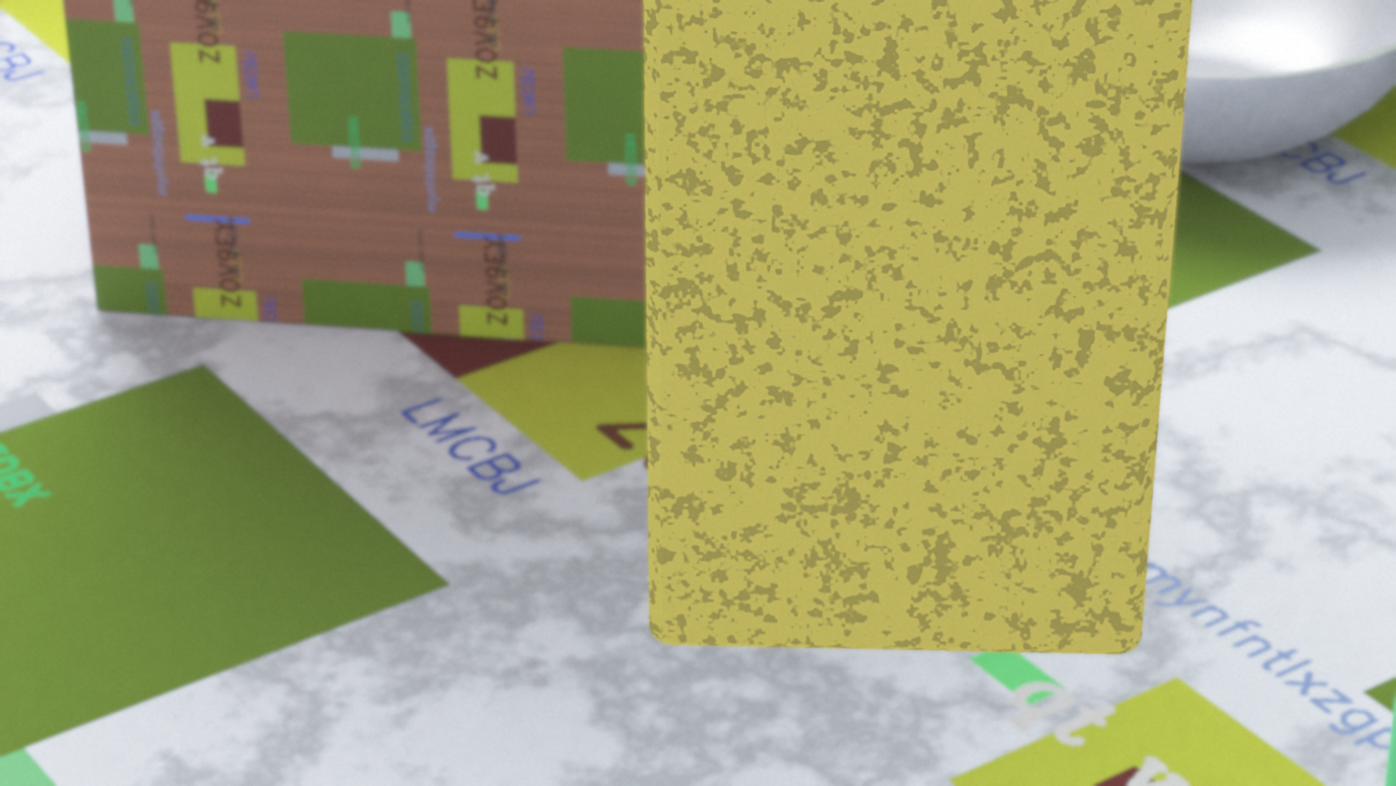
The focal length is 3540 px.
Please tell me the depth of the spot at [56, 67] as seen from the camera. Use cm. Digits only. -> 114.2
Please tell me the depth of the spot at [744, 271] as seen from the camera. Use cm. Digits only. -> 47.2
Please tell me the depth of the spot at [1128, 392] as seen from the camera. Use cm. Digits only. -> 48.0
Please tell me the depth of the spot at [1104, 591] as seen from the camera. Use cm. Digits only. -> 49.7
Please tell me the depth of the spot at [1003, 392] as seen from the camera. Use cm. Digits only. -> 48.0
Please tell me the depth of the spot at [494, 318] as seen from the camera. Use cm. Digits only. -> 98.9
